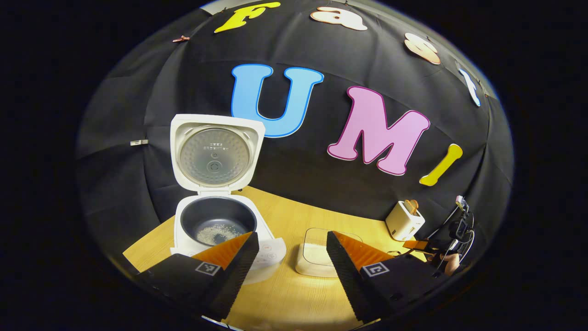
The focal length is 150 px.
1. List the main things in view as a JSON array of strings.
["open white rice cooker", "white container", "small toaster", "wooden table", "black cloth backdrop", "colorful letters", "dark cables", "gripper jaws"]
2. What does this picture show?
A fisheye view from a gripper with two dark jaws shows an open white rice cooker, a white container and a small toaster on a wooden table, in front of a black cloth decorated with colorful letters.
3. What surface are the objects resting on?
They are on a light wooden table.
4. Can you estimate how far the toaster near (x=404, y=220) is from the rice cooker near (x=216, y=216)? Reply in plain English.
Measured point to point, the rice cooker near (x=216, y=216) and the toaster near (x=404, y=220) are 78.1 centimetres apart.
